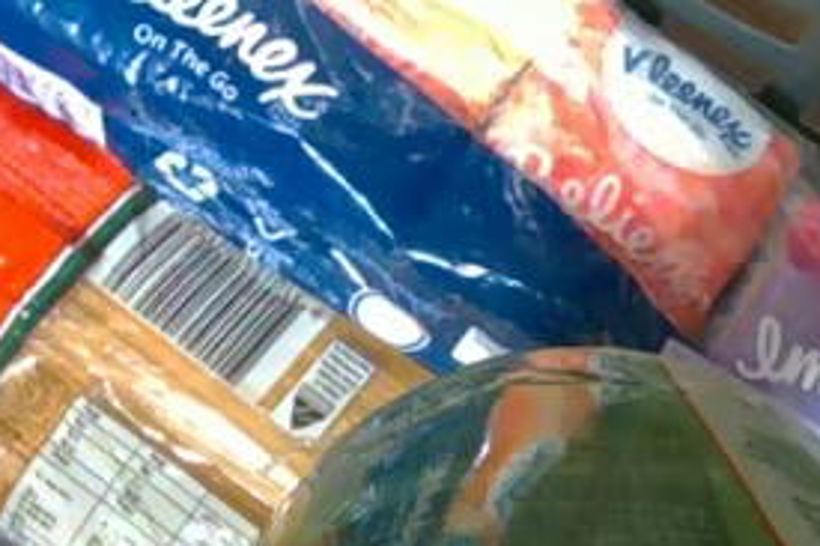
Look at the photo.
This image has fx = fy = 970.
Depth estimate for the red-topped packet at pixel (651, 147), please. Close to 0.185 m.
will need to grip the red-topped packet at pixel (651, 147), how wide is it About 0.055 m across.
